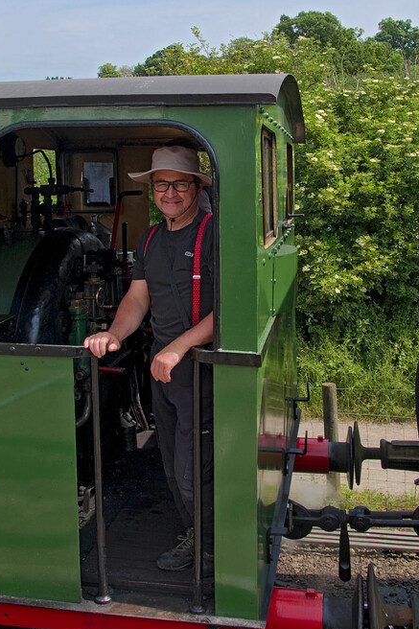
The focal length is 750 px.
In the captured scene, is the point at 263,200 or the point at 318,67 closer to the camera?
the point at 263,200

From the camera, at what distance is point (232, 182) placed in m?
2.74

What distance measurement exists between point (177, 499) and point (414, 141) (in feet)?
22.8

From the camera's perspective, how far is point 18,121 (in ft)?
9.53

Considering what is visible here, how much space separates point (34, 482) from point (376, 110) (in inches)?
318

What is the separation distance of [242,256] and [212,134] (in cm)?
45

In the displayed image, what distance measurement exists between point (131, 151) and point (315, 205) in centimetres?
437

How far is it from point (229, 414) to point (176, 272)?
70 cm

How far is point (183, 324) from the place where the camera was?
318 cm

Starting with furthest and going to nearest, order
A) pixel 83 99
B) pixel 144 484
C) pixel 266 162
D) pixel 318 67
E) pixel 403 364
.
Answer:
pixel 318 67 → pixel 403 364 → pixel 144 484 → pixel 266 162 → pixel 83 99

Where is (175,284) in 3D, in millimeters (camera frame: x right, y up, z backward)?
(-142, 128, -3198)

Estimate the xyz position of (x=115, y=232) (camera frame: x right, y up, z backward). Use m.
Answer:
(-0.64, 0.56, -5.15)

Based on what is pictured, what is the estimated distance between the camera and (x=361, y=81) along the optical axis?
11269 millimetres

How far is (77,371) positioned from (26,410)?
80 cm

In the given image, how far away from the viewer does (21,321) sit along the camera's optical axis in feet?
12.3

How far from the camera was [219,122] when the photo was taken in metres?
2.73

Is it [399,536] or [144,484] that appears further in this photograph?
[399,536]

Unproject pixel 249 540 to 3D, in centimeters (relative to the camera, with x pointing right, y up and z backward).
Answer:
(15, -87, -288)

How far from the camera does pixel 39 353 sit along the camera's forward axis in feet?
9.71

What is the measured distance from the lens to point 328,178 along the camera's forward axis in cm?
926

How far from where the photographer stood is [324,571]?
500 cm

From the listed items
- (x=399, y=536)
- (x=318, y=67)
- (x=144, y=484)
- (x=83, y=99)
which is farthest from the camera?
(x=318, y=67)
